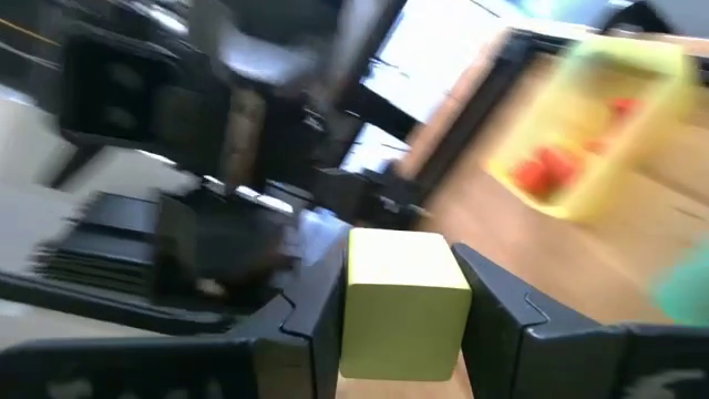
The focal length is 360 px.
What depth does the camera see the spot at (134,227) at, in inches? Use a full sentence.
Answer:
The distance between the lens and the spot at (134,227) is 113.6in.
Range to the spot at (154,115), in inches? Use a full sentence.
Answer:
Measured from the camera, the spot at (154,115) is 9.4in away.
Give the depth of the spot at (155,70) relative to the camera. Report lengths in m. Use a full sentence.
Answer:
The estimated depth of the spot at (155,70) from the camera is 0.229m.
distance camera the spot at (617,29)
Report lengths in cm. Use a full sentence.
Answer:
In camera coordinates, the spot at (617,29) has a depth of 41.1cm.
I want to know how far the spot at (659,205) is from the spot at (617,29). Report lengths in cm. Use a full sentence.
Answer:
The spot at (659,205) and the spot at (617,29) are 21.5cm apart.
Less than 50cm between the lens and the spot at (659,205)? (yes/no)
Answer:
yes
